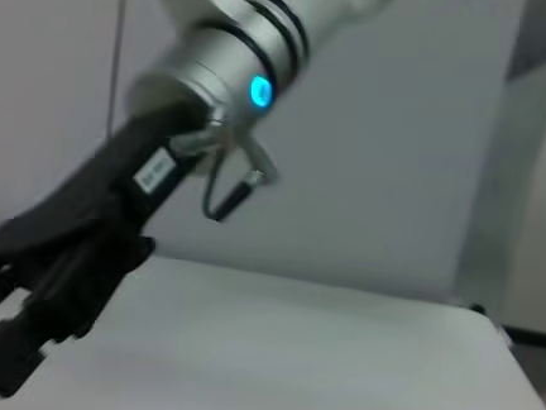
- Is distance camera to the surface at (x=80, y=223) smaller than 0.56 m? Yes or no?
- yes
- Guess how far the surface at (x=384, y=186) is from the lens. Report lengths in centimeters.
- 81.5 cm
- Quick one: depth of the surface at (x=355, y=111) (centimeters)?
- 79.8 cm
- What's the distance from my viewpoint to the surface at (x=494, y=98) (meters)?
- 0.796 m
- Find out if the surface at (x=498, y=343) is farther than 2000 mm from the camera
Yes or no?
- no
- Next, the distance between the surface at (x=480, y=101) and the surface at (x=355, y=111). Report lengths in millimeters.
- 125 mm
